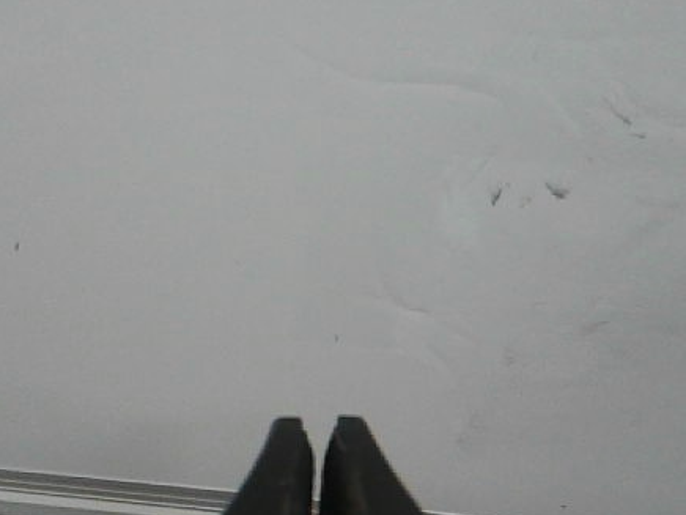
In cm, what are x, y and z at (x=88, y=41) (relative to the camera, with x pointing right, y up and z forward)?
(-7.3, 6.2, 22.2)

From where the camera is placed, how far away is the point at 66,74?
22.4 cm

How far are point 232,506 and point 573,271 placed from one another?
0.174 meters

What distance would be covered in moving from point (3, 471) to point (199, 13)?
0.169 meters

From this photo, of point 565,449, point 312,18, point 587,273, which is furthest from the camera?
point 565,449

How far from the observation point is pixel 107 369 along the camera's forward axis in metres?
0.252

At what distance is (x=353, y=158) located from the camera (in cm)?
22.8

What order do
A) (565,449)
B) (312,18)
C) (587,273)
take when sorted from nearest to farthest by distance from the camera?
(312,18)
(587,273)
(565,449)

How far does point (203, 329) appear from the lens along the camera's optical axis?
247 millimetres

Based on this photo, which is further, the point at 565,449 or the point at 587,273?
the point at 565,449

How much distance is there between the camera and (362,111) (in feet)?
0.733

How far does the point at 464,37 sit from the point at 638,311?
0.099m

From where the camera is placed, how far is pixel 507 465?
26.2 cm

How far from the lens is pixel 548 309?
24.2 centimetres

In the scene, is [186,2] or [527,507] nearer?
[186,2]

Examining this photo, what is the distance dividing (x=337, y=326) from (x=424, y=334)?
2.7 cm

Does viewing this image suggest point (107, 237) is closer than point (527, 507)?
Yes

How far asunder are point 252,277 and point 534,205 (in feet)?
0.288

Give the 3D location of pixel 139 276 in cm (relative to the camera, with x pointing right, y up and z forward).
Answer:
(-6.4, -0.6, 24.1)

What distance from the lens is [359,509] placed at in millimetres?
86

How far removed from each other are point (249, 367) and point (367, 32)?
111mm

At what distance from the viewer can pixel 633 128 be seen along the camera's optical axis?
0.733 feet

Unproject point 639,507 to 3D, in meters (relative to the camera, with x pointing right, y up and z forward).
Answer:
(0.100, -0.084, 0.267)
